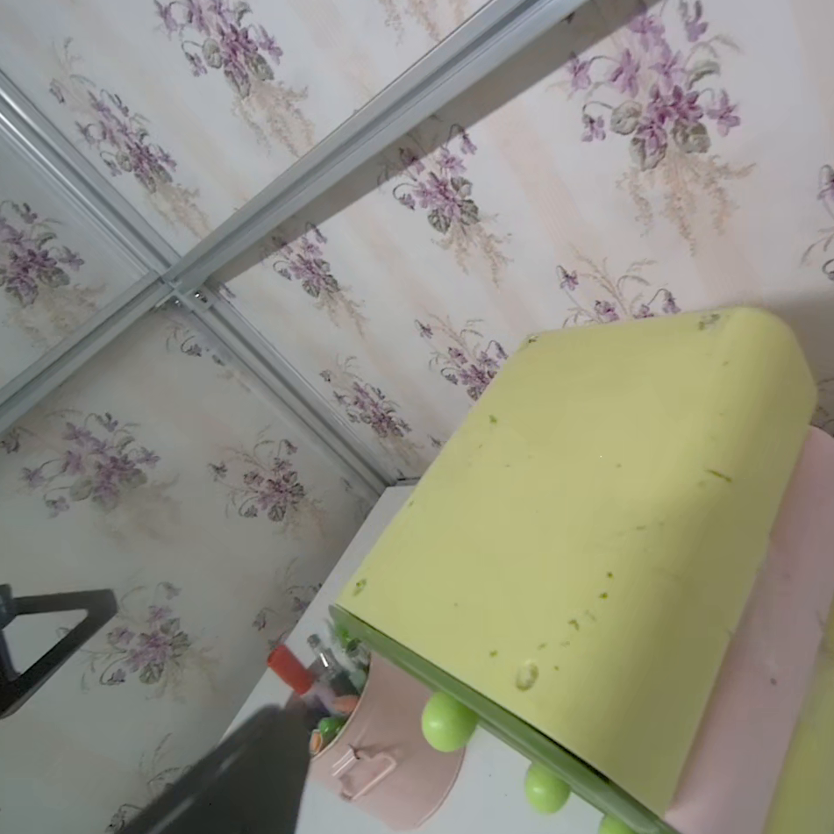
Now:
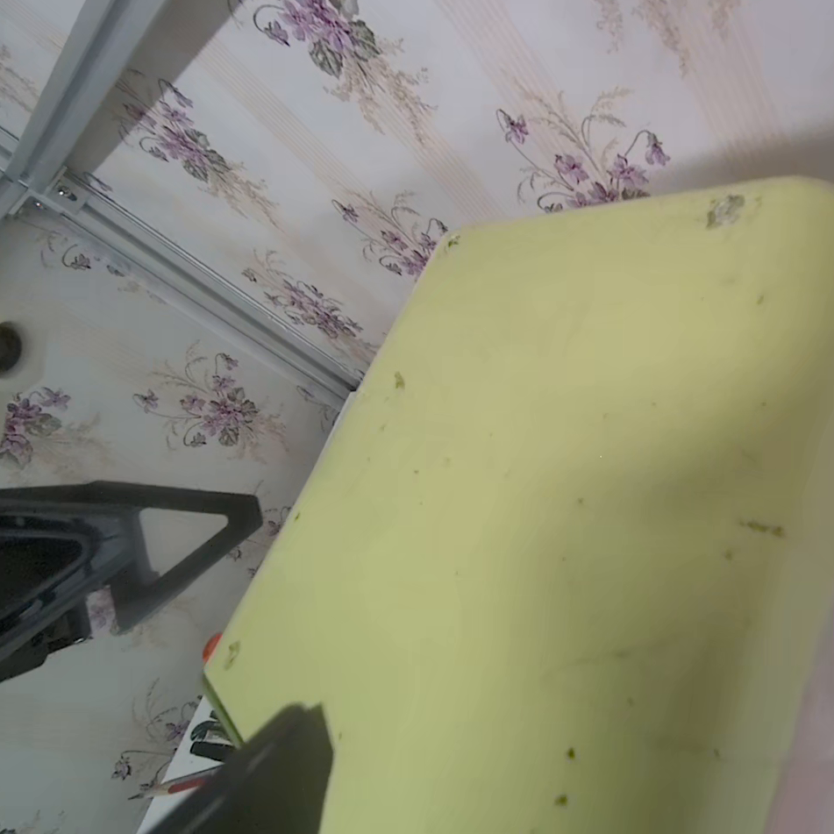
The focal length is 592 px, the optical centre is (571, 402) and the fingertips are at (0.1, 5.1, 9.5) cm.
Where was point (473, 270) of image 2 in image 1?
[545, 356]
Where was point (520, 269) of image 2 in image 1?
[578, 358]
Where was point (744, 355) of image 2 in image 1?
[716, 390]
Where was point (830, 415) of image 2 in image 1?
[761, 432]
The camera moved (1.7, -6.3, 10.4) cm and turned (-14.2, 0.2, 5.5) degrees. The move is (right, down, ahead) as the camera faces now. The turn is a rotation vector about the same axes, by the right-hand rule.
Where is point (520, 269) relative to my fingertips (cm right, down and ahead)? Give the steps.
Match in image 1: (578, 358)
Lens distortion: small, but non-square pixels can throw off triangulation
Depth by eye ~ 22.1 cm
Right of the camera ~ -1.9 cm
Down from the camera ~ -4.6 cm
From the fingertips = (right, down, depth) - fingertips = (-1.9, -4.6, 22.1) - (0.1, 5.1, 9.5) = (-2.0, -9.7, 12.6) cm
If I closed now, would that point be between the fingertips? no
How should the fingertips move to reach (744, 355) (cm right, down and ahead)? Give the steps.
Match in image 1: (716, 390)
Lens distortion: small
Without the rotation = (716, 390) rotated by (14.2, -0.2, -5.5) degrees = (710, 225)
Parallax in y = 225 - 355 = -130 px
Pixels from centre = 225 - 402 = -177 px
Depth = (focal length * move down - pixels from centre * move ahead) / parallax = (592 * (-6.3) - (-177) * 10.4) / (-130) = (-3729.6 - (-1840.8)) / (-130) = -1888.8 / (-130) = 14.5 cm
Right of the camera = (x - centre x) * depth / focal length = (744 - 571) * 14.5 / 592 = 4.2 cm
Down from the camera = (y - centre y) * depth / focal length = (355 - 402) * 14.5 / 592 = -1.2 cm
From the fingertips = (right, down, depth) - fingertips = (4.2, -1.2, 14.5) - (0.1, 5.1, 9.5) = (4.1, -6.3, 5.0) cm
If I closed now, would that point be between the fingertips? no
